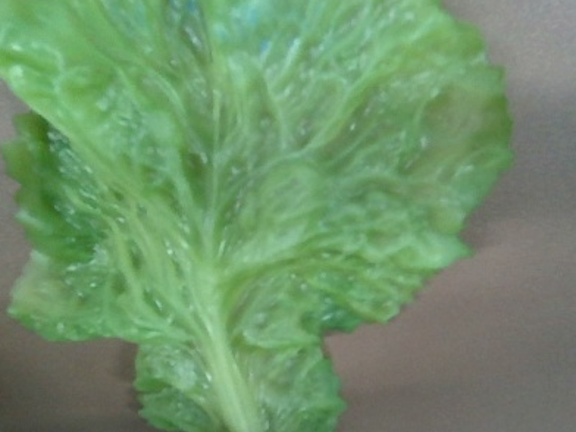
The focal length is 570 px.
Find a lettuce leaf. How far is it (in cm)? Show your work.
Location: (263, 140)
Edges: (3, 79), (421, 285)
Size in pixels = √((421 − 3)² + (285 − 79)²) = 466 px
Actual size ≈ 10.1 cm
Depth = focal length × actual size / size in pixels = 570 × 10.1 / 466 = 12.4 cm
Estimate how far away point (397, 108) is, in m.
0.12
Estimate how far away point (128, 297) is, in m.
0.13
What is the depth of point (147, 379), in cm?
14.5
